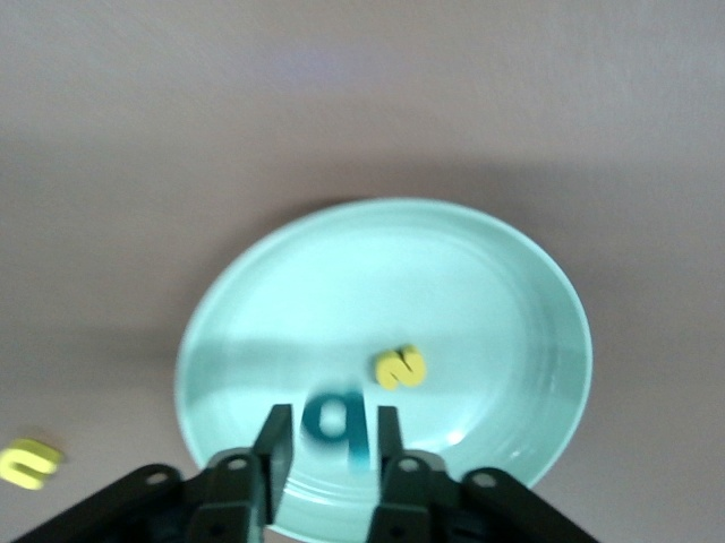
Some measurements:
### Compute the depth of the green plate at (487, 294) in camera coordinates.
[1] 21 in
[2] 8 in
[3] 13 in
2

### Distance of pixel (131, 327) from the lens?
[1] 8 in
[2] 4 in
1

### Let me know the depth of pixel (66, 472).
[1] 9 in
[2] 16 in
1

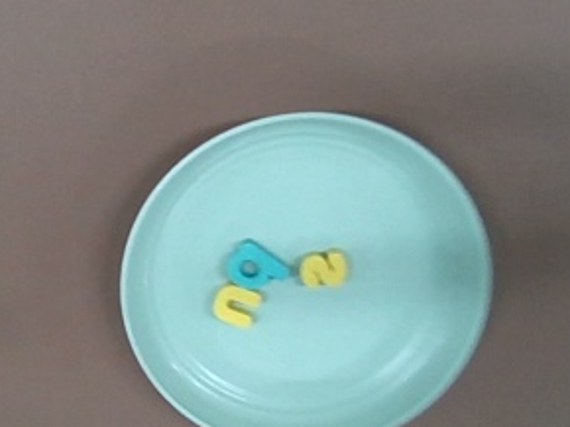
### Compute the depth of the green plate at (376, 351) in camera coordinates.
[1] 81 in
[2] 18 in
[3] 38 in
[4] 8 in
2

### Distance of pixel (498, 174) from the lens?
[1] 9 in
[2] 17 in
2

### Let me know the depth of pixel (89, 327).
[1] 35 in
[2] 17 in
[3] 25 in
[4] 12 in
2

